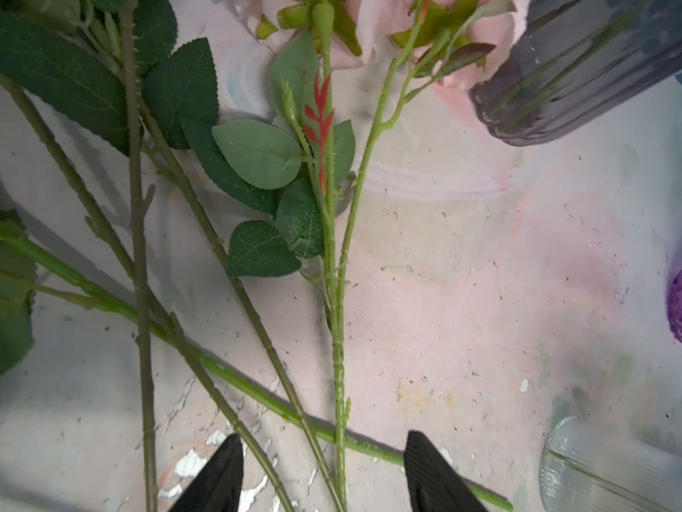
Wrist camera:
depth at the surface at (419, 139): 7.9 in.
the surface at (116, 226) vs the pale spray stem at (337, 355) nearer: The surface at (116, 226).
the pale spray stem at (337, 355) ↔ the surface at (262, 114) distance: 4.9 in.
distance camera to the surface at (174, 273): 5.0 in.
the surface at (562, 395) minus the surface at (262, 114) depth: 4.5 in.
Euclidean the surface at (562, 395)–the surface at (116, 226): 14.0 in.
